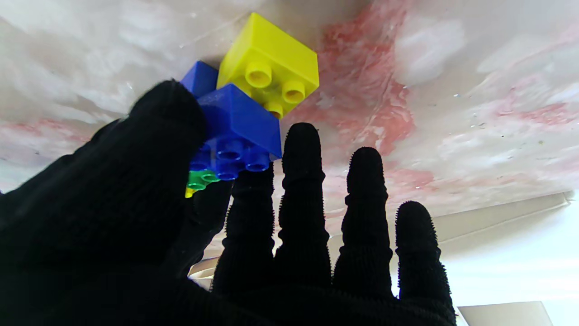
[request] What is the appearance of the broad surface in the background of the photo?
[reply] Pale and marbled, with reddish patches
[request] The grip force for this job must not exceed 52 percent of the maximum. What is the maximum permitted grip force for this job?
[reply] 52 percent of the maximum
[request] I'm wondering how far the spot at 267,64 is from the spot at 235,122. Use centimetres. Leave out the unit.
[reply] 2.7
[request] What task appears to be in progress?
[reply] Handling toy building bricks
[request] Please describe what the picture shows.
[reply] A black hand with ribbed fingers is at a small group of yellow, blue and green toy building bricks, in front of a pale marbled surface with reddish patches.
